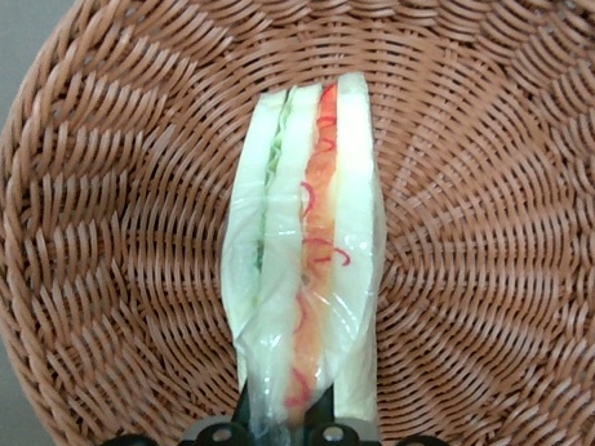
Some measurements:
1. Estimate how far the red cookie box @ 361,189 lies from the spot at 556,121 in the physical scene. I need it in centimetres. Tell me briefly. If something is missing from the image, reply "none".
none
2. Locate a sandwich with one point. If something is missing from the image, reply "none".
301,281
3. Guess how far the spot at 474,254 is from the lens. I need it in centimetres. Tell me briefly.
Roughly 23.2 centimeters.
